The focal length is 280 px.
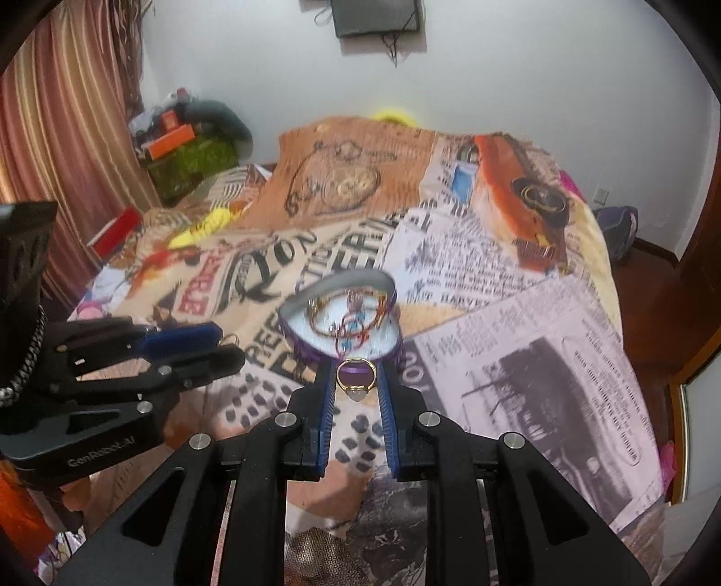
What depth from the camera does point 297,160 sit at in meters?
0.590

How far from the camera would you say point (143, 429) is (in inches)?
2.72

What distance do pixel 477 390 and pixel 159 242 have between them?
0.941 metres

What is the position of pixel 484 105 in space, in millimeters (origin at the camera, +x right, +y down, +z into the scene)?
(613, -890, 947)

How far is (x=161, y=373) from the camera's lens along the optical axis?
100mm

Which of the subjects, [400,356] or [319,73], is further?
[319,73]

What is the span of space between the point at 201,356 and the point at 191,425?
90 millimetres

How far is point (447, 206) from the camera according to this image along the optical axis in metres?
0.416

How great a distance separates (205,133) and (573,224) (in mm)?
1708

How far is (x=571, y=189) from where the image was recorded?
464mm

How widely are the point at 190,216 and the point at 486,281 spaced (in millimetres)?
1020

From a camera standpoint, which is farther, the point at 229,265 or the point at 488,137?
the point at 488,137

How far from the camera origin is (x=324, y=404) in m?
0.088

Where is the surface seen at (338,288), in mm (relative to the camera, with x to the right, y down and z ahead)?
(-11, -9, 243)

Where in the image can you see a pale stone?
[356,379]

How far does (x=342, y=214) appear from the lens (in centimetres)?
50.3

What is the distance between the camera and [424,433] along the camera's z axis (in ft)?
0.232
